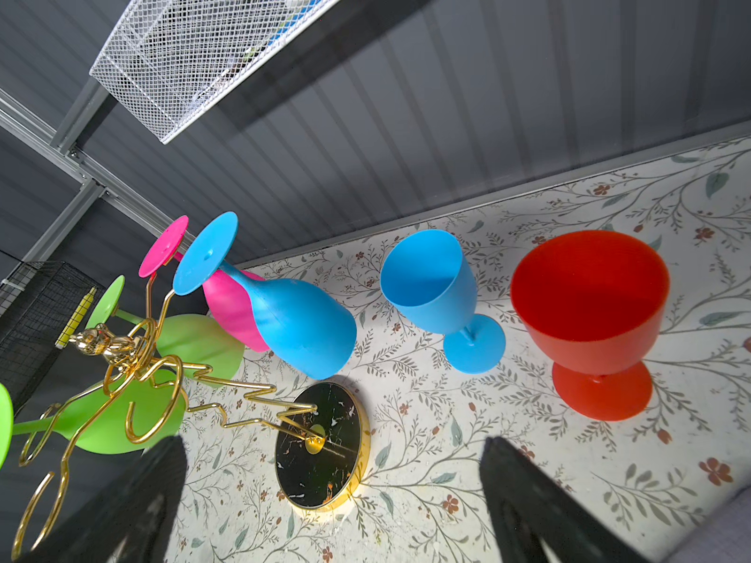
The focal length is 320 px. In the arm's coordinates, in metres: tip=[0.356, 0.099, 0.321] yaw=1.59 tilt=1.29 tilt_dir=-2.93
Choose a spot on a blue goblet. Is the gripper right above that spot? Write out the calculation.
Blue goblet: pixel (430, 288)
Where the gripper would land: (526, 547)
Gap right in the picture ≈ 0.001 m
Gap up in the picture ≈ 0.209 m
Picture right, in the arm's axes = (cos(yaw), sin(yaw)) = (cos(1.59), sin(1.59)) = (-0.019, 1.000)
Picture up, in the arm's axes = (-sin(yaw), cos(yaw)) = (-1.000, -0.019)
Move = gap right * picture right + gap up * picture up = 0.001 * (-0.019, 1.000) + 0.209 * (-1.000, -0.019) = (-0.209, -0.003) m
New position = tip + move = (0.356, 0.099) + (-0.209, -0.003) = (0.147, 0.096) m
Distance to move = sqrt((-0.209)^2 + (-0.003)^2) = 0.209 m
Lined up (within 0.02 m)? 0.209 >= 0.02, so no
